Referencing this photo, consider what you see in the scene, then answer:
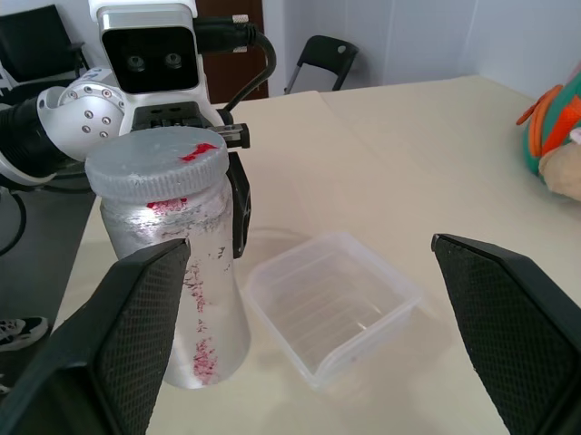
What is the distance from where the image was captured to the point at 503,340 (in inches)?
2.83

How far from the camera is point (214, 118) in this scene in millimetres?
220

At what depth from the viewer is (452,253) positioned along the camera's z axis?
9.4 centimetres

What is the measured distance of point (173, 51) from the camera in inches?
7.04

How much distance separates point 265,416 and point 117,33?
0.801ft

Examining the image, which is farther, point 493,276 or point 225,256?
point 225,256

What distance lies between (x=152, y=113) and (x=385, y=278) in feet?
0.809

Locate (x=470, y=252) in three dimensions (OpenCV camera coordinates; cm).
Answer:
(4.4, 0.9, 8.5)

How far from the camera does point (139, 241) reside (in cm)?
13.1

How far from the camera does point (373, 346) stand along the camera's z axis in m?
0.288

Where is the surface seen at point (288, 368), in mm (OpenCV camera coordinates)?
(2, 117, 273)

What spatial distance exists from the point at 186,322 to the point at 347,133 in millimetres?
502

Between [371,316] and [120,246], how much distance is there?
0.763 ft

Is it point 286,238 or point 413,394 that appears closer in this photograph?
point 413,394

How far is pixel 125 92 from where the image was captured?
0.649ft

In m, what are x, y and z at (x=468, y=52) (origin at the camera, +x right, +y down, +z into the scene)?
(0.438, -0.390, 0.854)

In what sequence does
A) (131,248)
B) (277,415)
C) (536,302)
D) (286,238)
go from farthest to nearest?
1. (286,238)
2. (277,415)
3. (131,248)
4. (536,302)

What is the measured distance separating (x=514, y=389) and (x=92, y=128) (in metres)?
0.290

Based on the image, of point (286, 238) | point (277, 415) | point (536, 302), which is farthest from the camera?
point (286, 238)

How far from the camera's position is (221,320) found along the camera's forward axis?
16.3cm

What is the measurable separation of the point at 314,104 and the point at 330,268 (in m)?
0.439

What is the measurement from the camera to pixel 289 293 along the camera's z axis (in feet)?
1.082

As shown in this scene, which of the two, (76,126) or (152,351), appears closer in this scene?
(152,351)
